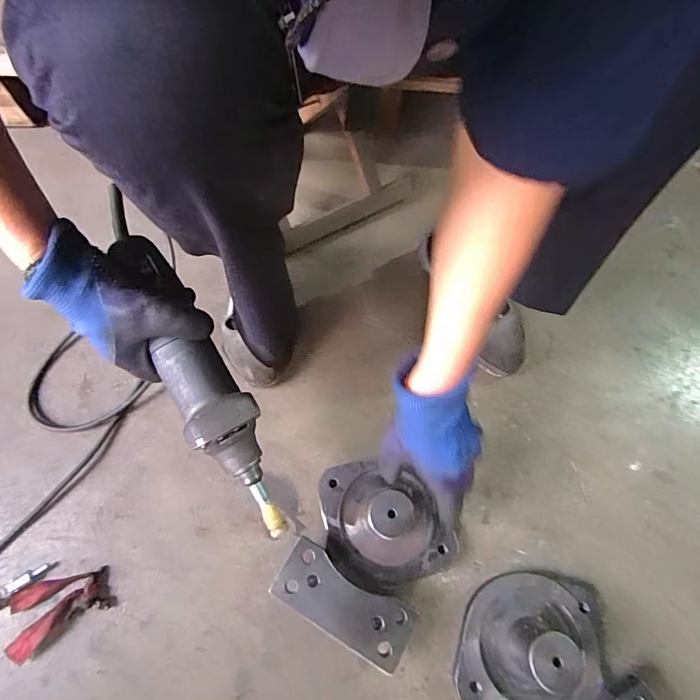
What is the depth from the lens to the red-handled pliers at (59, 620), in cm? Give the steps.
Opposite edges: (3, 652), (108, 583)
Physical size across the line of sight ≈ 13.6 cm
Size in the image = √((108 − 3)² + (652 − 583)²) = 126 px
Focal length ≈ 430 px
Depth = focal length × physical size ÷ size in the image = 430 × 13.6 ÷ 126 = 46.4 cm
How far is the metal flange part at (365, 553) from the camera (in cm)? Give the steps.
Opposite edges: (415, 470), (327, 634)
Physical size across the line of sight ≈ 19.9 cm
Size in the image = √((415 − 327)² + (634 − 470)²) = 186 px
Depth = focal length × physical size ÷ size in the image = 430 × 19.9 ÷ 186 = 46.0 cm
